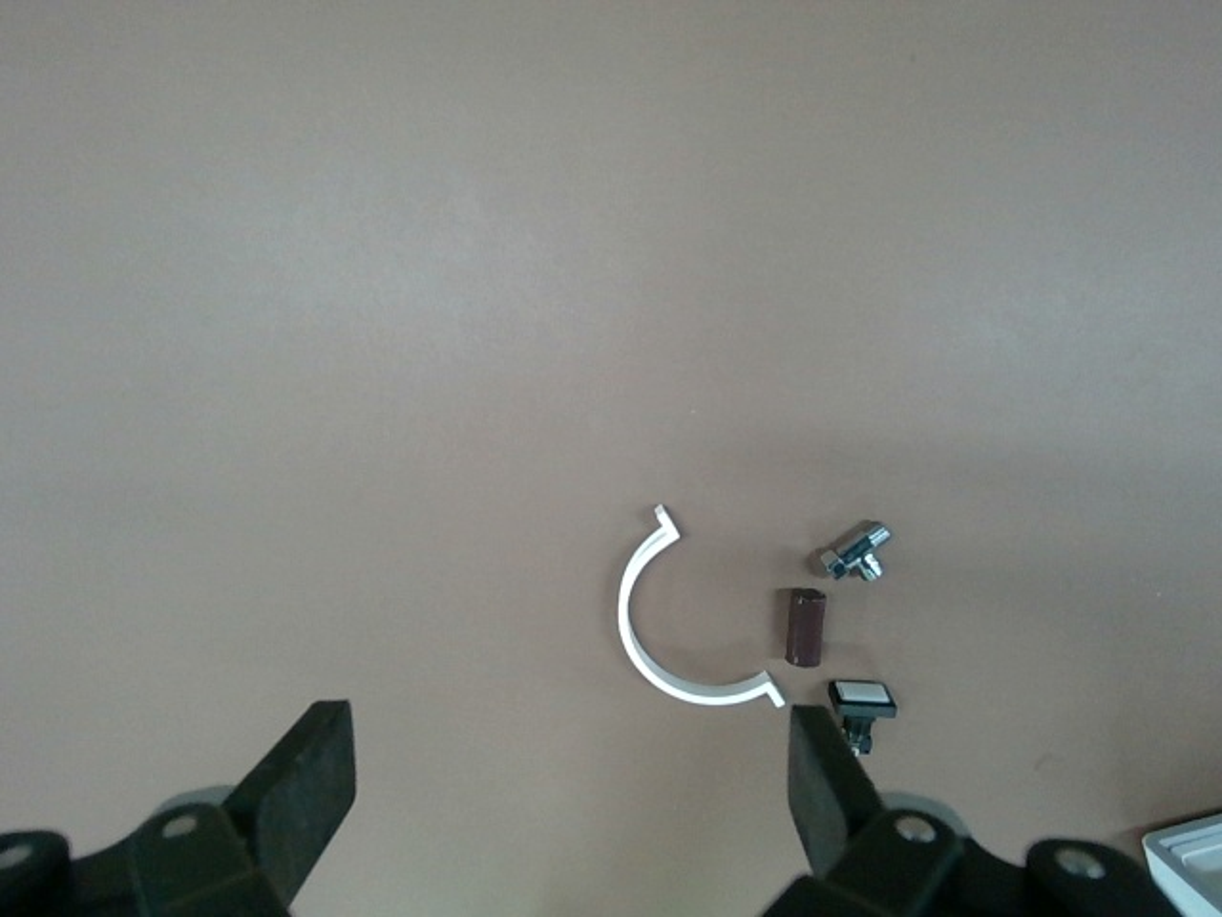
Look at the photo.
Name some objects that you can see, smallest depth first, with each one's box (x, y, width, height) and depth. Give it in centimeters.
silver metal fitting: [819, 520, 73, 61]; 60.9 cm
dark brown cylinder: [785, 588, 42, 79]; 61.2 cm
white curved plastic part: [619, 504, 168, 205]; 63.2 cm

